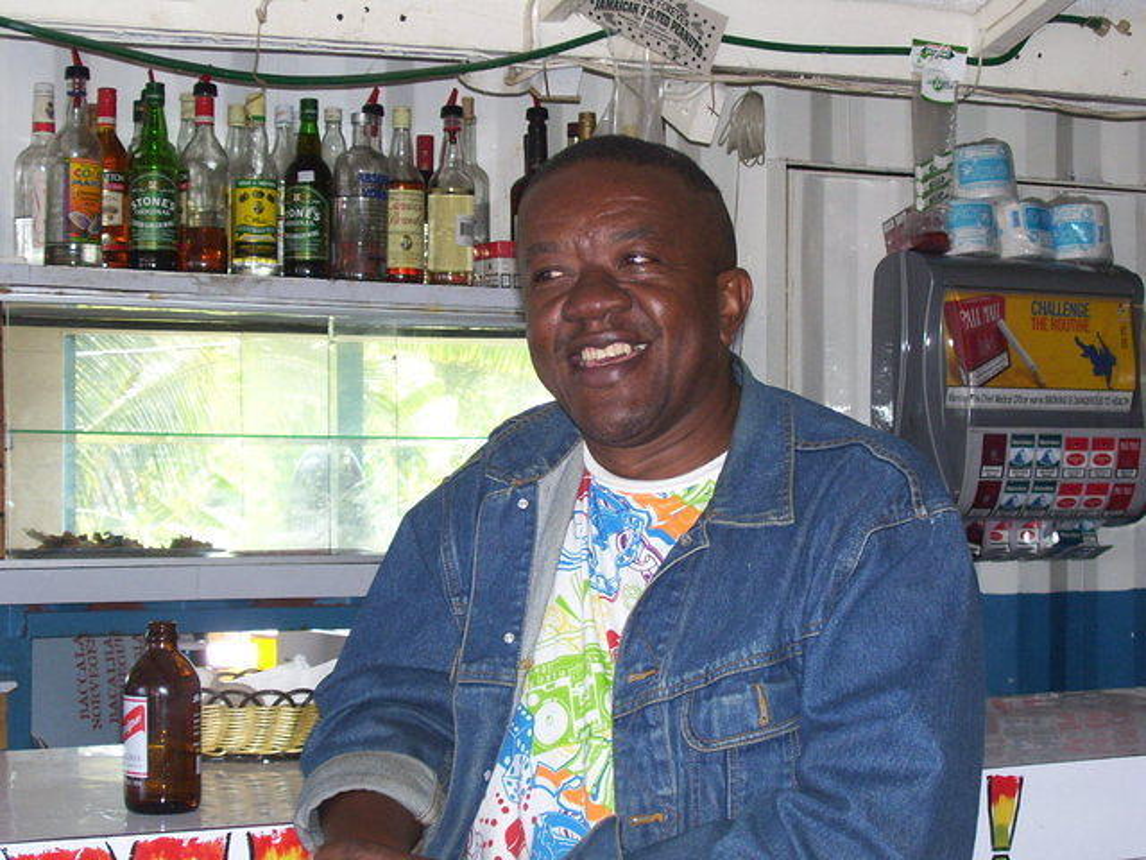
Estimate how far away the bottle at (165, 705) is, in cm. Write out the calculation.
Opposite edges: (159, 620), (162, 815)
Actual size ≈ 16.7 cm
Apparent size = √((162 − 159)² + (815 − 620)²) = 195 px
Focal length ≈ 2320 px
Depth = focal length × actual size / apparent size = 2320 × 16.7 / 195 = 198.7 cm
